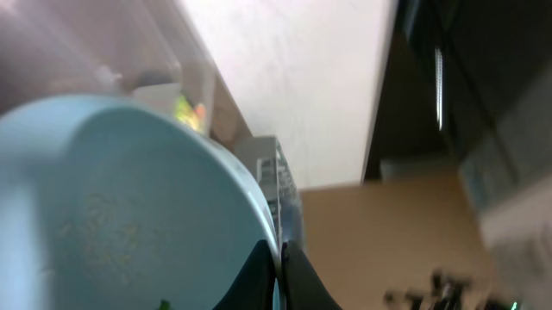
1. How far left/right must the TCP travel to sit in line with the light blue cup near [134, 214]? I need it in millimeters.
72 mm to the left
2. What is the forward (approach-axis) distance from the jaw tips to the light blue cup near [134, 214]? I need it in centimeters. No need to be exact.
4 cm
